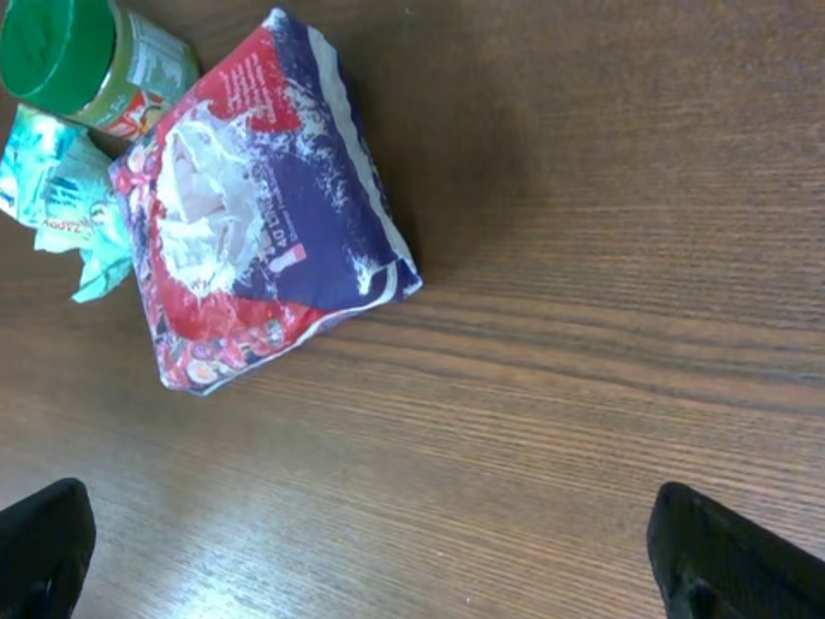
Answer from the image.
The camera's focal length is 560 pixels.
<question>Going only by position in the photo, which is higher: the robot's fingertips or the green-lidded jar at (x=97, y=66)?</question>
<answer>The green-lidded jar at (x=97, y=66) is higher in the photo.</answer>
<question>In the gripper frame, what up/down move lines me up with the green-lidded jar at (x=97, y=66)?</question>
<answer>The TCP, moving up or down in the tool frame to center on the green-lidded jar at (x=97, y=66), needs to go 2.6 inches up.</answer>
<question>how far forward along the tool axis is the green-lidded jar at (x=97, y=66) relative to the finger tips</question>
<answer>Along where the gripper points, the separation between its tips and the green-lidded jar at (x=97, y=66) is 8.9 inches.</answer>
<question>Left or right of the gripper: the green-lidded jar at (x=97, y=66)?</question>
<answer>The lateral correction needed for the green-lidded jar at (x=97, y=66) is to the left.</answer>
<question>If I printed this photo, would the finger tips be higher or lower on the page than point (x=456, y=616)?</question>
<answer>The finger tips are higher in the photo.</answer>
